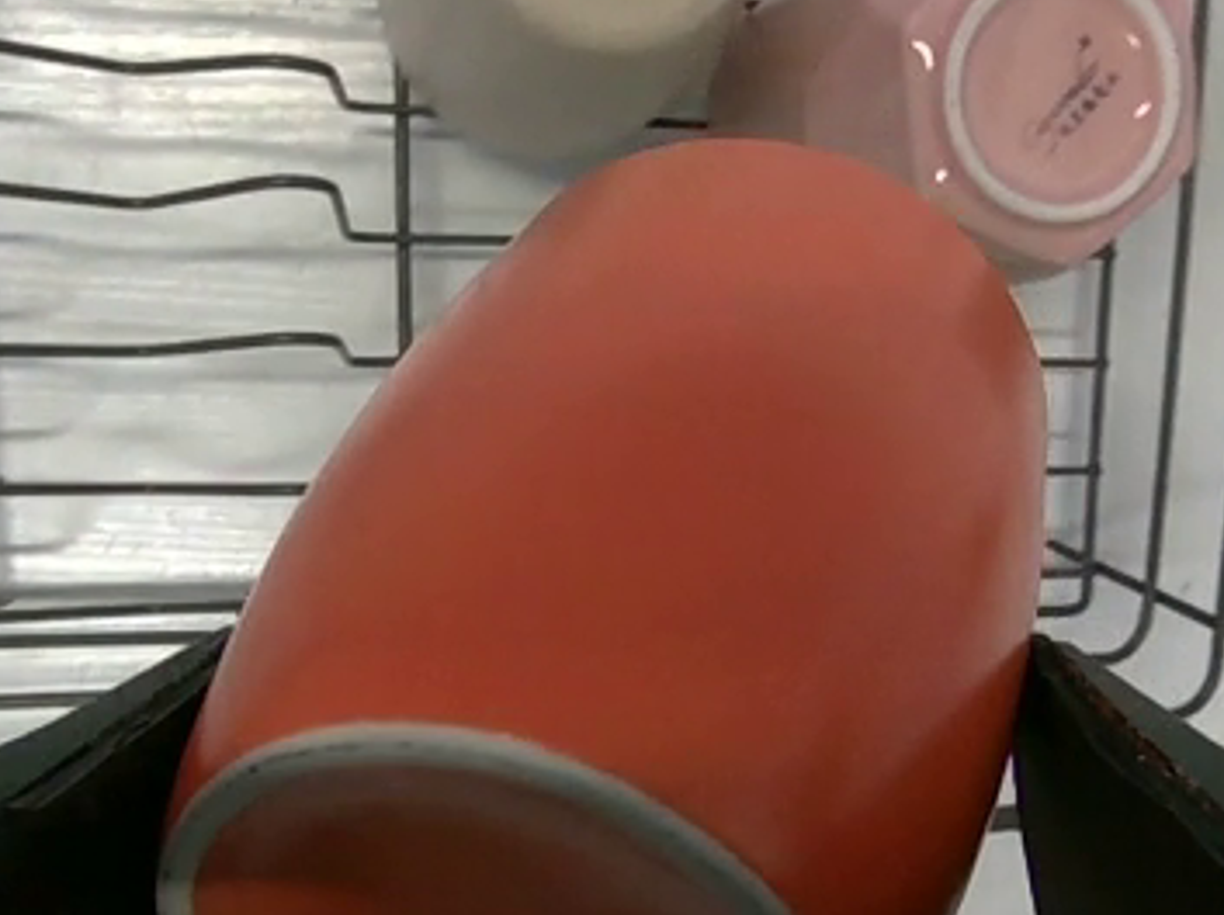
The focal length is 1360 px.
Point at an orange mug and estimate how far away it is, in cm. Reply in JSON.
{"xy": [587, 788], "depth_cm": 9.3}
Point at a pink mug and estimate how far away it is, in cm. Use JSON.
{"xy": [996, 57], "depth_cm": 24.2}
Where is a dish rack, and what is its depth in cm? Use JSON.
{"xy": [26, 258], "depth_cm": 33.8}
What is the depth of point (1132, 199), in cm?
25.3
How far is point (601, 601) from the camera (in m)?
0.102
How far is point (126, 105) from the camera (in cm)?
33.7
